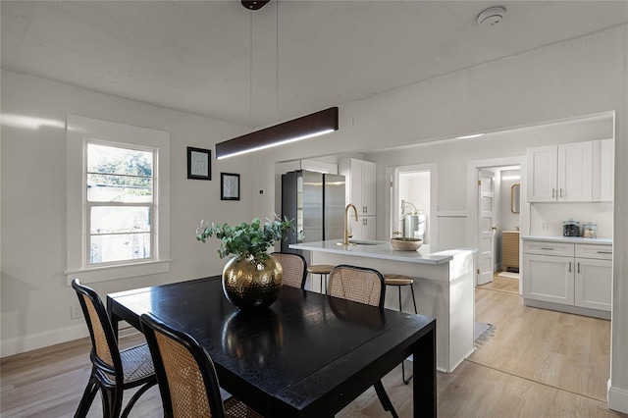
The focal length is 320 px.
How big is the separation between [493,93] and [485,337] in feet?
7.50

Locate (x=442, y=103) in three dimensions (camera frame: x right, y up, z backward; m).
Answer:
(1.12, 0.92, -2.84)

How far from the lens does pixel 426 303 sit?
8.63 feet

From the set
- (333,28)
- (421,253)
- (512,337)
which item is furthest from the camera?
(512,337)

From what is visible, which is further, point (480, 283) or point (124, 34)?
point (480, 283)

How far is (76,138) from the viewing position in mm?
3104

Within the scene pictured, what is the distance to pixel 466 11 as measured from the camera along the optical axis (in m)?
1.93

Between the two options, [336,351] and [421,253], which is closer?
[336,351]

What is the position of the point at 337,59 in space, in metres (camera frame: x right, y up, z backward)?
(0.18, 1.18, -2.55)

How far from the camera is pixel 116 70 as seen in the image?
2725 millimetres

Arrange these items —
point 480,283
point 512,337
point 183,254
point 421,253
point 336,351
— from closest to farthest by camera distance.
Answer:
point 336,351
point 421,253
point 512,337
point 183,254
point 480,283

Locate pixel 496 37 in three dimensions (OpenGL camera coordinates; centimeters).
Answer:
(125, 117, -222)

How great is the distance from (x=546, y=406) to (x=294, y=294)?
175 centimetres

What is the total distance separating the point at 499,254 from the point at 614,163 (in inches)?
196

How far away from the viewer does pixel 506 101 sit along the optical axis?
2.50 meters

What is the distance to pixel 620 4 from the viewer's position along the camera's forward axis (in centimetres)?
186

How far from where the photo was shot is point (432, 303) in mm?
2594

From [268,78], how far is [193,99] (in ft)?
3.38

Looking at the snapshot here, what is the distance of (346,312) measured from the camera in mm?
1688

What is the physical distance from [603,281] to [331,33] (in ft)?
13.3

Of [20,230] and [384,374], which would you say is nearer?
[384,374]

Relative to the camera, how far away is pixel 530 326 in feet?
11.6

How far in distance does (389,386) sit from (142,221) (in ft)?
9.82
